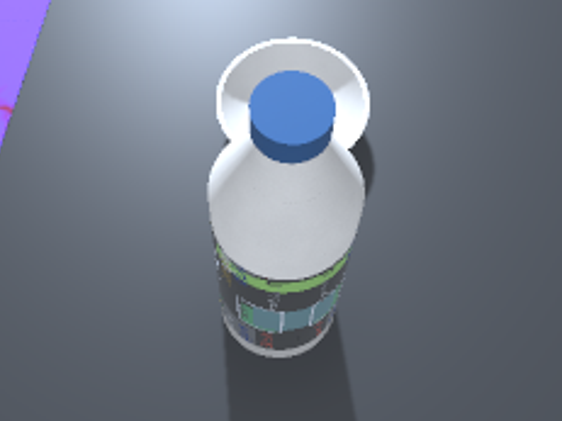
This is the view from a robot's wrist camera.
Input: Compute the depth of the bottle near (x=283, y=217) in camera coordinates.
Output: 0.301 m
Input: Compute the depth of the bowl near (x=293, y=59) in camera coordinates.
Output: 0.511 m
Input: Compute the depth of the spot at (x=444, y=100) in camera coordinates.
Output: 0.518 m
Input: Compute the depth of the spot at (x=105, y=373) in camera coordinates.
Output: 0.433 m
